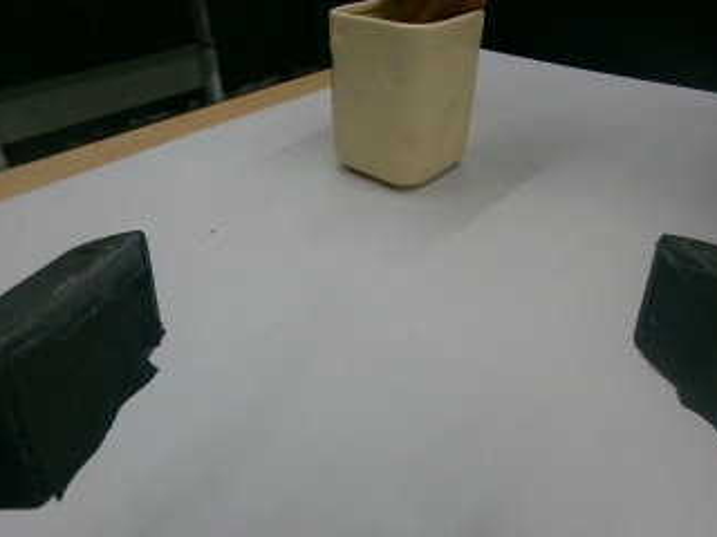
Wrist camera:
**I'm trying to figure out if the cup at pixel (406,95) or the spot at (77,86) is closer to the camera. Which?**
cup at pixel (406,95)

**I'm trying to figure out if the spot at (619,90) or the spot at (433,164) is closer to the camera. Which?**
spot at (433,164)

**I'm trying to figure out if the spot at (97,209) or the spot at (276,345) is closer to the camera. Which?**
spot at (276,345)

